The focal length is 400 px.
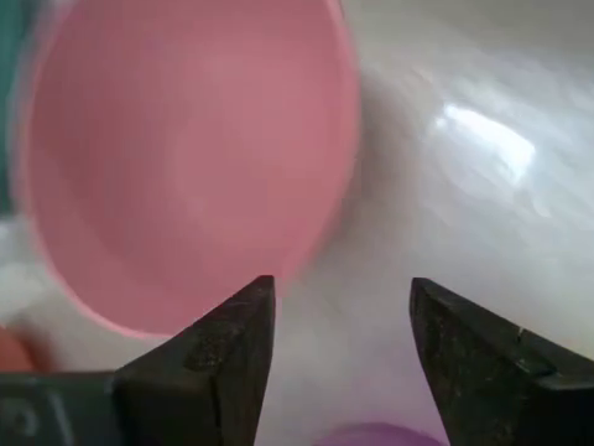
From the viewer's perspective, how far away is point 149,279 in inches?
7.51

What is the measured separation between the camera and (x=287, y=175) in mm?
192

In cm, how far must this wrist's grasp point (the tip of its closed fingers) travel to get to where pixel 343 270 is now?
7.6

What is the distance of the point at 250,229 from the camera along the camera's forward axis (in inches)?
7.88

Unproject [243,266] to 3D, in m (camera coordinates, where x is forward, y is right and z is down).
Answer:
(0.195, -0.026, 0.021)

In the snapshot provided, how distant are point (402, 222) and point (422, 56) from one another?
0.07 metres

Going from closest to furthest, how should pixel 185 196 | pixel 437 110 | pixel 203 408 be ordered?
pixel 203 408 → pixel 437 110 → pixel 185 196

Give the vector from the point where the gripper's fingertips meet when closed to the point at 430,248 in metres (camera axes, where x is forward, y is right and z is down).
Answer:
(0.059, 0.044, -0.008)

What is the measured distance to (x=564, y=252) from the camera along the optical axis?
147 mm

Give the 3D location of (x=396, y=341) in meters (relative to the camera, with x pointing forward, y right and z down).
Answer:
(0.173, 0.044, 0.052)

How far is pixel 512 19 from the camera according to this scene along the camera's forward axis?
0.511ft

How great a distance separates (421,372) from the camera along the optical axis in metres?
0.17

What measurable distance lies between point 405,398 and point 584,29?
16.2 cm

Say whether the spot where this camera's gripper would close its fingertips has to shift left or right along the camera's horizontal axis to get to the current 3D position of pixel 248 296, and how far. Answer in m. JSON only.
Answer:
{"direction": "left", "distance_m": 0.024}

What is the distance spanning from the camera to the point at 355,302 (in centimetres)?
18.2

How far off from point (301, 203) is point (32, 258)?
8.20 inches

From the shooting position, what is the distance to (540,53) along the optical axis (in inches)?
5.97

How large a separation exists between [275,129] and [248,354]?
0.14 meters

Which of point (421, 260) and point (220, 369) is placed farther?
point (421, 260)

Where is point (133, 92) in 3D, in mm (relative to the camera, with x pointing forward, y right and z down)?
(207, -85, -68)

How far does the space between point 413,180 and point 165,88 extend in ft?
0.45

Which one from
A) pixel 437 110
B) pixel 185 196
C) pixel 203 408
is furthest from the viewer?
pixel 185 196

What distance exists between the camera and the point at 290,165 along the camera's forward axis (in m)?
0.19

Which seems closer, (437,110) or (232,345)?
(232,345)

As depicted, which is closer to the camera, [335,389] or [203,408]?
[203,408]

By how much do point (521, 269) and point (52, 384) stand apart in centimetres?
16.1

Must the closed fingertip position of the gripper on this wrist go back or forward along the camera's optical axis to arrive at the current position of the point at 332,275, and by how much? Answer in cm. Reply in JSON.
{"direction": "forward", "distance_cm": 7.8}
